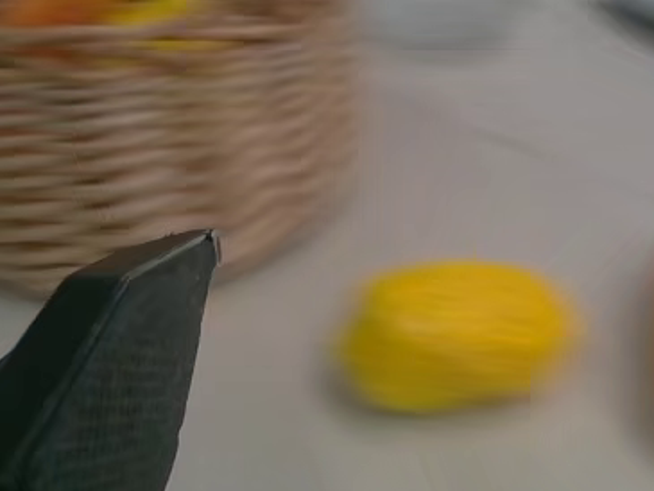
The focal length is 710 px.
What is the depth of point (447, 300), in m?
0.231
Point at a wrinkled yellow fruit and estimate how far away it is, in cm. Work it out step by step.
Position in the image: (445, 335)
Edge pixels: (337, 356), (571, 310)
Span in the image = √((571 - 337)² + (356 - 310)²) = 238 px
Actual span ≈ 8.0 cm
Distance from the camera = focal length · actual span / span in the image = 710 · 8.0 / 238 = 23.9 cm
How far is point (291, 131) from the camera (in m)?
0.268
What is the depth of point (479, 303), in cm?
23.2
